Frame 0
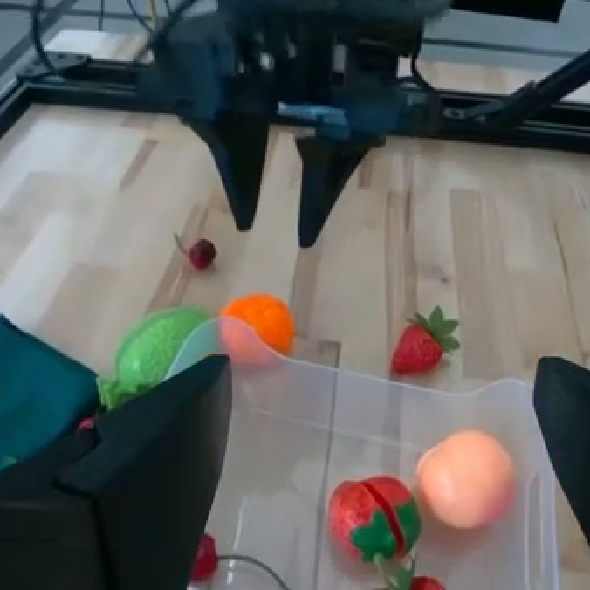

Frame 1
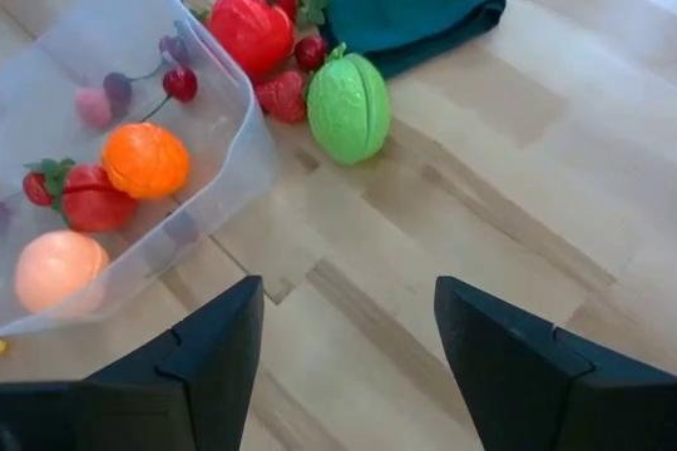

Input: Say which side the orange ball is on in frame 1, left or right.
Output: left
